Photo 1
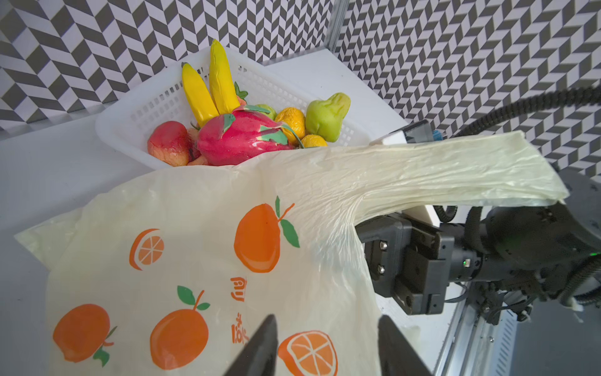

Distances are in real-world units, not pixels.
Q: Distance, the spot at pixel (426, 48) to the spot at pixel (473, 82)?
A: distance from the spot at pixel (426, 48) to the spot at pixel (473, 82) is roughly 6.0in
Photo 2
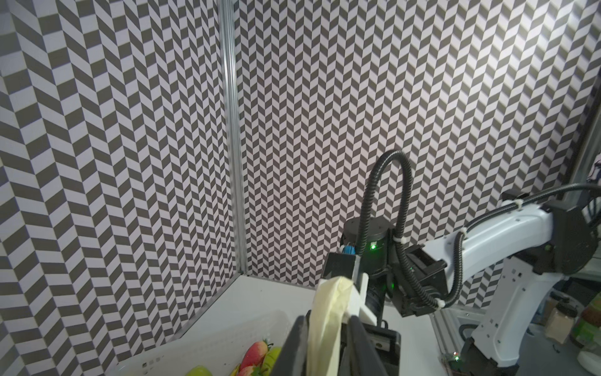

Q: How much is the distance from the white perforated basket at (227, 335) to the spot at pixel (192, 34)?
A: The actual distance between the white perforated basket at (227, 335) and the spot at pixel (192, 34) is close to 27.6in.
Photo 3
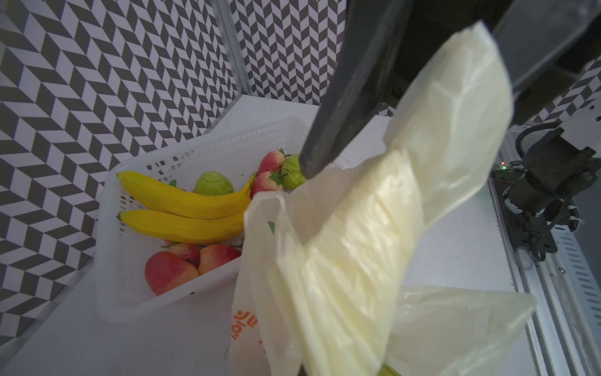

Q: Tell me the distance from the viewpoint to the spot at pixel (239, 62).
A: The distance between the camera and the spot at pixel (239, 62) comes out to 25.3in.
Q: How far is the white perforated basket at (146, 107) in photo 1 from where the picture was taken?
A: Relative to the camera, the white perforated basket at (146, 107) in photo 1 sits at a depth of 11.7in.
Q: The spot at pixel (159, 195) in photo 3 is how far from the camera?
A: The spot at pixel (159, 195) in photo 3 sits 12.2in from the camera.
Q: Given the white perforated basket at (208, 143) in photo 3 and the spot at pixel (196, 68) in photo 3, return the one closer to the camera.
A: From the camera's viewpoint, the closer of the white perforated basket at (208, 143) in photo 3 and the spot at pixel (196, 68) in photo 3 is the white perforated basket at (208, 143) in photo 3.
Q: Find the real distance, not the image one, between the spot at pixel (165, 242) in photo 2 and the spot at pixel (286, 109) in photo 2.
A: The distance of the spot at pixel (165, 242) in photo 2 from the spot at pixel (286, 109) in photo 2 is about 19.3in.
